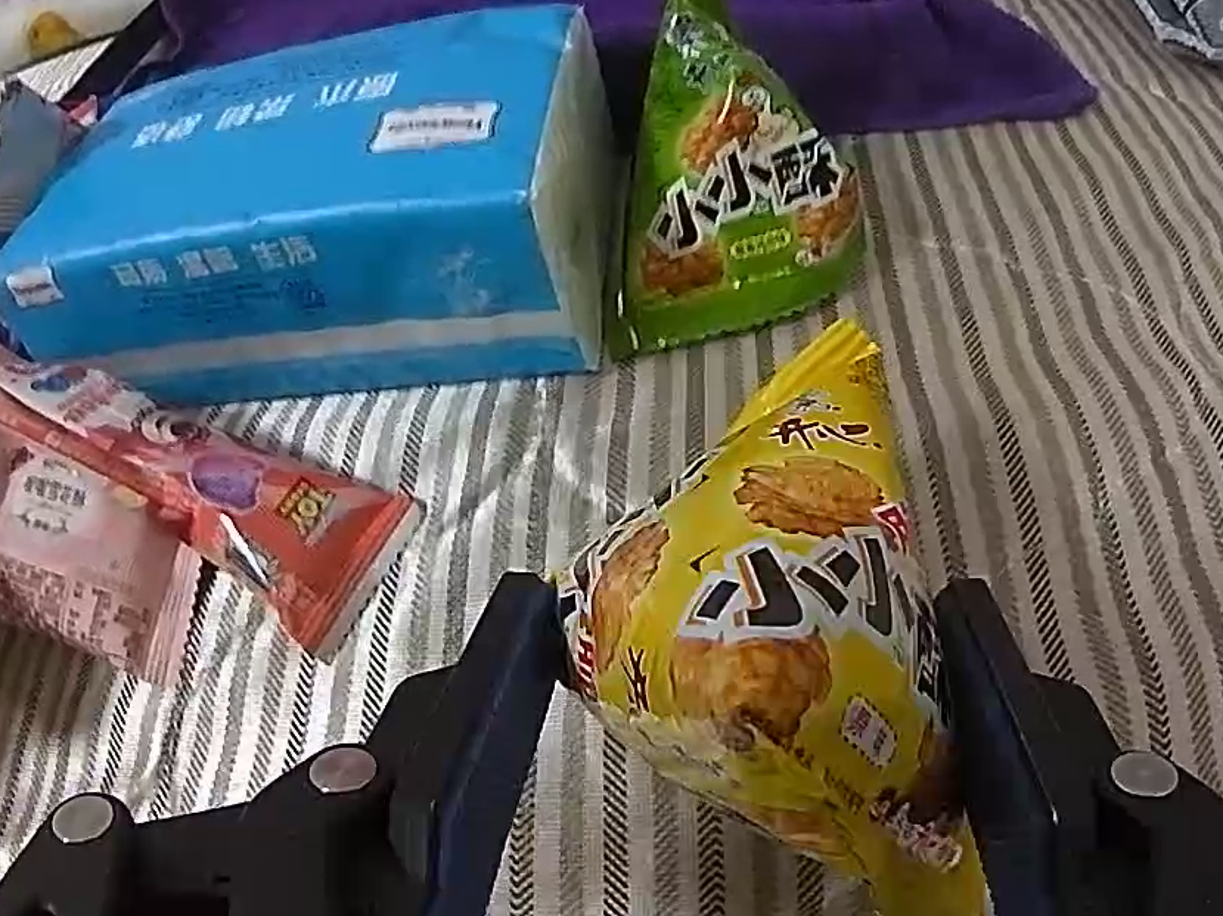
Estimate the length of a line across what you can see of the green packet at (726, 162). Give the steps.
Actual size ≈ 5.2 cm
Edge pixels: (635, 153), (855, 175)
Size in pixels = √((855 − 635)² + (175 − 153)²) = 221 px
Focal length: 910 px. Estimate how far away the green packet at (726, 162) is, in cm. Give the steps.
Distance = focal length × actual size / size in pixels = 910 × 5.2 / 221 = 21.4 cm
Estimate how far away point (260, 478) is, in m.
0.17
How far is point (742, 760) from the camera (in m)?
0.08
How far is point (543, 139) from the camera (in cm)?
17.5
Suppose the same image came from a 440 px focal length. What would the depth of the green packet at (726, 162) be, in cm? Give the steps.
Distance = focal length × actual size / size in pixels = 440 × 5.2 / 221 = 10.4 cm
